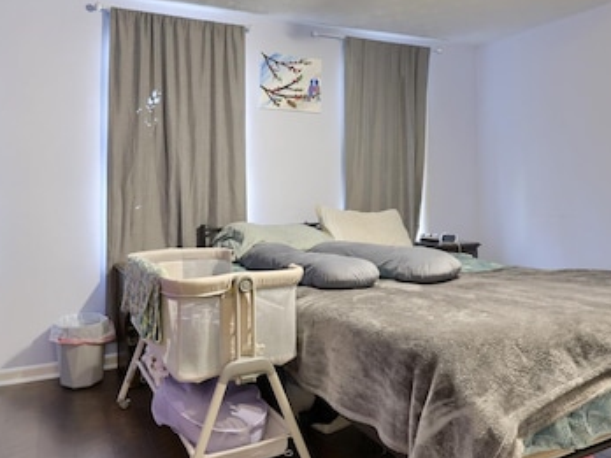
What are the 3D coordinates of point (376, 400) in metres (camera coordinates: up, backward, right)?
(-0.51, -1.53, 0.20)

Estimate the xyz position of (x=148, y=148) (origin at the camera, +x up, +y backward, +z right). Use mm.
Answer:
(535, -2993, -1043)

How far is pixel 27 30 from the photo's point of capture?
264cm

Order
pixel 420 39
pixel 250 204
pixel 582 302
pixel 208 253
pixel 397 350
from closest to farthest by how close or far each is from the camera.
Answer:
pixel 397 350 → pixel 582 302 → pixel 208 253 → pixel 250 204 → pixel 420 39

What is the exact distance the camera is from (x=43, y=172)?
2757 millimetres

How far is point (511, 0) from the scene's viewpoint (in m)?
3.24

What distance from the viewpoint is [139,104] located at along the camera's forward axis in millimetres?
2951

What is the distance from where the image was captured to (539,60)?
3876mm

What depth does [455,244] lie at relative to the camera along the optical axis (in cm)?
381

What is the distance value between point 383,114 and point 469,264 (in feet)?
5.04

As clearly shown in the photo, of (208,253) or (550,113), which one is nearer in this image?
(208,253)

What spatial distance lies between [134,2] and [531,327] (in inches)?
114

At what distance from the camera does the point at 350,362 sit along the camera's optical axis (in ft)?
5.36

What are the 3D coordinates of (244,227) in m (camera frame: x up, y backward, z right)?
(0.02, -3.01, -0.40)

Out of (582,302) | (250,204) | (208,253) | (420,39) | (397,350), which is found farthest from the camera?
(420,39)

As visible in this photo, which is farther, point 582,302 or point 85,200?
point 85,200

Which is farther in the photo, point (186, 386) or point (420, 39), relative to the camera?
point (420, 39)

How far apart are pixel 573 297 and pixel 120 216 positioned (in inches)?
93.8

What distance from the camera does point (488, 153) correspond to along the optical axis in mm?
4390

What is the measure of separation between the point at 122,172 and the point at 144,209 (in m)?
0.28

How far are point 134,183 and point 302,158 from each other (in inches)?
51.6

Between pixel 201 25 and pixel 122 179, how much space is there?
1189 mm

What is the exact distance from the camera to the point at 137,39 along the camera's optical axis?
290 cm
